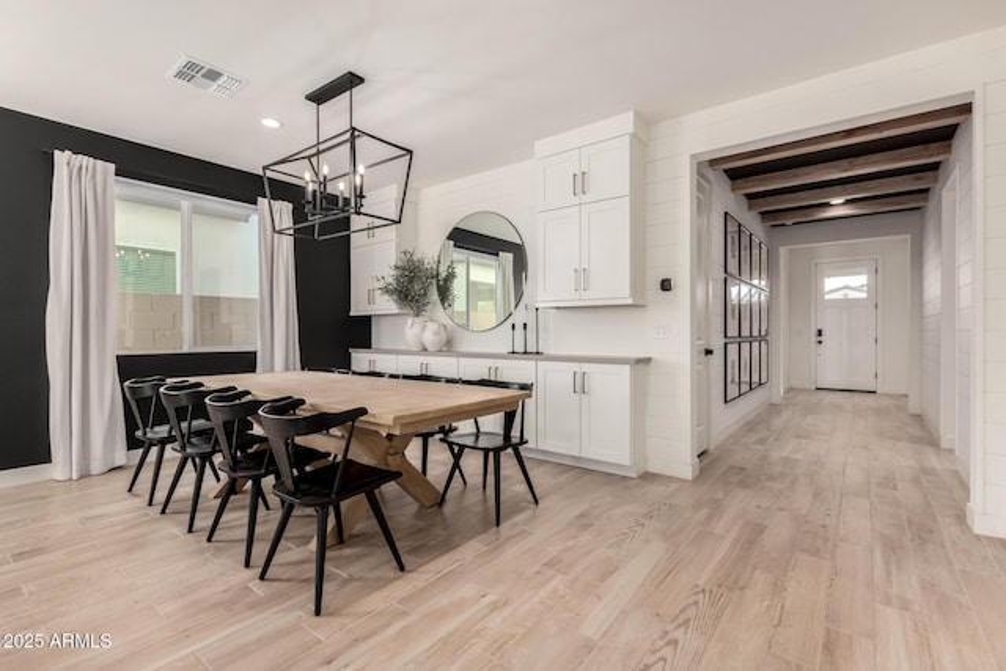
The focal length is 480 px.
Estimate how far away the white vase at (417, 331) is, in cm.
524.6
